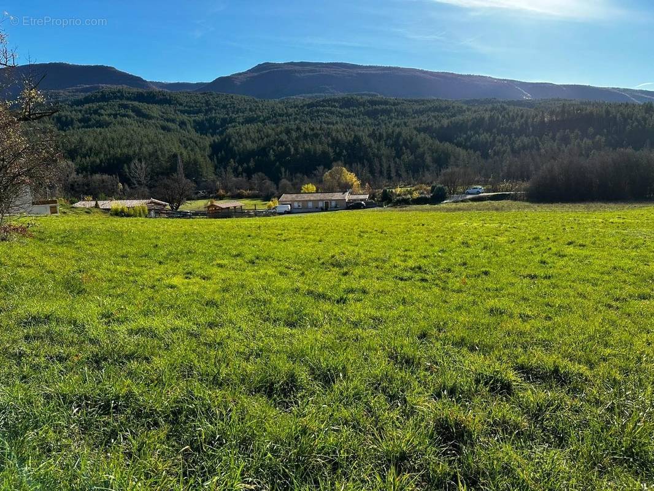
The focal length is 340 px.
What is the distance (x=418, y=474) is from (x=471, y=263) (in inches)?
318

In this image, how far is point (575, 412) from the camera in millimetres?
3418

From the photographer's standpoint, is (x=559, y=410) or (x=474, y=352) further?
(x=474, y=352)

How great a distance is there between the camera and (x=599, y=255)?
10.3 meters

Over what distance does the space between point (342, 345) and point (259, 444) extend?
2081 millimetres

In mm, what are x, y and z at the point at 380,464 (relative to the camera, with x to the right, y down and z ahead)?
(445, 1840, 2838)

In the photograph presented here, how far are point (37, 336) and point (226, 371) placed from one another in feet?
10.4

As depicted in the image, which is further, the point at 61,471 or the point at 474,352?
the point at 474,352

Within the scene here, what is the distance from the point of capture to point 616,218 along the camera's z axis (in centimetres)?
2022

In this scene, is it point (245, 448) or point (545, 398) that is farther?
point (545, 398)

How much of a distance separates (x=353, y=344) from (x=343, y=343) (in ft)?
0.47

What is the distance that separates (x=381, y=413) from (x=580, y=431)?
181cm

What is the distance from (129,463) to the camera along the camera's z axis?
2.75 metres

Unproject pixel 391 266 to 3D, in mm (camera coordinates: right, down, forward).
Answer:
(1869, 611, 9766)

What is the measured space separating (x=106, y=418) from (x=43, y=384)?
1083 millimetres

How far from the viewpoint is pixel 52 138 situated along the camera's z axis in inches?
494

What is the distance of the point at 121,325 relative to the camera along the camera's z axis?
538 centimetres

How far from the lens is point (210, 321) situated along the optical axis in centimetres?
569

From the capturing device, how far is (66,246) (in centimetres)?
1141

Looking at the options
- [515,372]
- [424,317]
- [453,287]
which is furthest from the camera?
[453,287]

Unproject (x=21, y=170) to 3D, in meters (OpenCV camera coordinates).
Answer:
(-10.35, -2.54, 11.45)

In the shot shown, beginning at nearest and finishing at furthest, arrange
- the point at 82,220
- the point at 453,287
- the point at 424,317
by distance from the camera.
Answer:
the point at 424,317, the point at 453,287, the point at 82,220

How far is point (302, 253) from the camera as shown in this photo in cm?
1145
